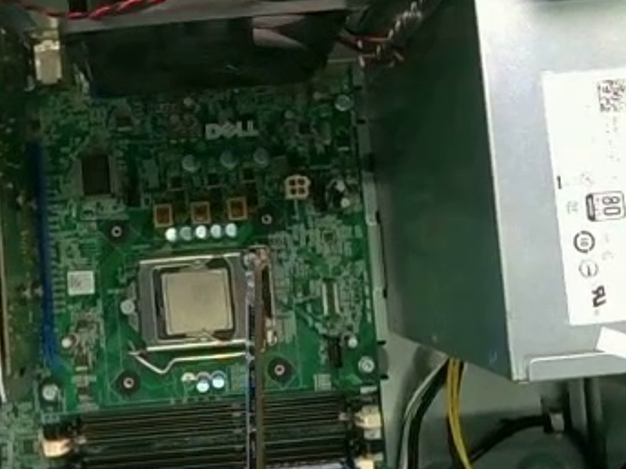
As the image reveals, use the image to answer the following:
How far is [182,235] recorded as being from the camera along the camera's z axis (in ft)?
1.140

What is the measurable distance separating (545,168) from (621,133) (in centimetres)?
2.7

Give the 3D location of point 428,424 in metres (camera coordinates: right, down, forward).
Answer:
(0.057, 0.095, 0.375)

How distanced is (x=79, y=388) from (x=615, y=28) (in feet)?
0.890

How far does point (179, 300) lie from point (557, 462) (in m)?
0.211

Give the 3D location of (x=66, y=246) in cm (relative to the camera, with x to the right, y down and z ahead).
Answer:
(-12.2, 0.6, 34.6)

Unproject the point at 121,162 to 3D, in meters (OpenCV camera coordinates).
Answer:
(-0.095, -0.036, 0.350)

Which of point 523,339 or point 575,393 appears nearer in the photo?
point 523,339

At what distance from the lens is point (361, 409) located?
0.357 metres

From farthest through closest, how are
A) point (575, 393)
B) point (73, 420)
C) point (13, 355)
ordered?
point (575, 393) → point (73, 420) → point (13, 355)

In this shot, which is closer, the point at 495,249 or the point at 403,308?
the point at 495,249

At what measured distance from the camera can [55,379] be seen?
34.1 centimetres

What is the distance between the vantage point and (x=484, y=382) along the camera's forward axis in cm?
38.5

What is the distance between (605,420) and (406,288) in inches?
4.91

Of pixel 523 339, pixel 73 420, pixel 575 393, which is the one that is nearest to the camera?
pixel 523 339

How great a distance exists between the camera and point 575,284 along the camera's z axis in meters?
0.234

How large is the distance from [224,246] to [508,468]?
0.603 feet

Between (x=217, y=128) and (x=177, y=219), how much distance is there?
1.95 inches

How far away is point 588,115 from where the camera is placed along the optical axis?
236 mm

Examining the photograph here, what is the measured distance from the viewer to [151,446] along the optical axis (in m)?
0.345

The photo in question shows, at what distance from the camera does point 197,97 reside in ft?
1.171

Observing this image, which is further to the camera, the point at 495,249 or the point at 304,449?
the point at 304,449

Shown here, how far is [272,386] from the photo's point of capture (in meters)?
0.359
